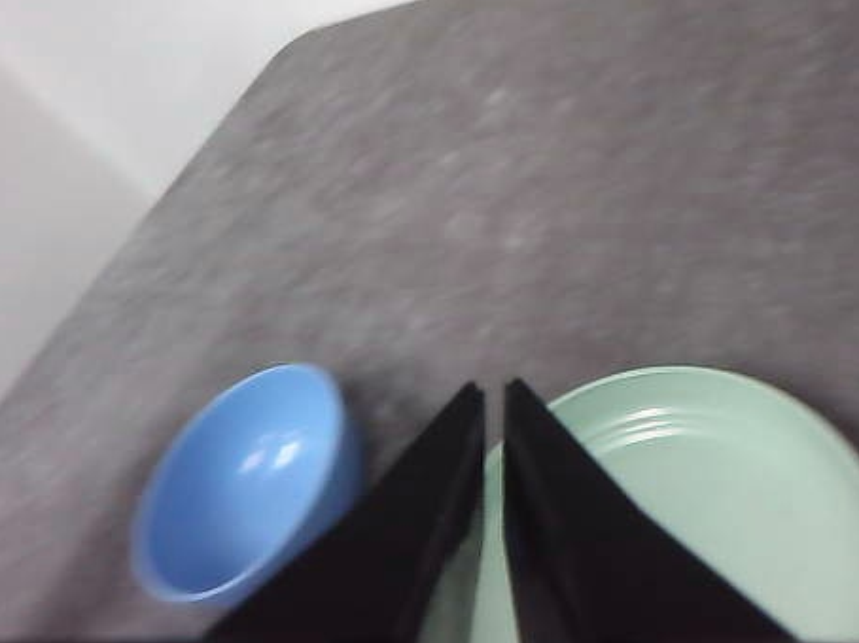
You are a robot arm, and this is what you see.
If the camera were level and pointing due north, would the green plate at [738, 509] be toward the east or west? east
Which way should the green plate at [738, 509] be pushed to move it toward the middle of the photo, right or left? left
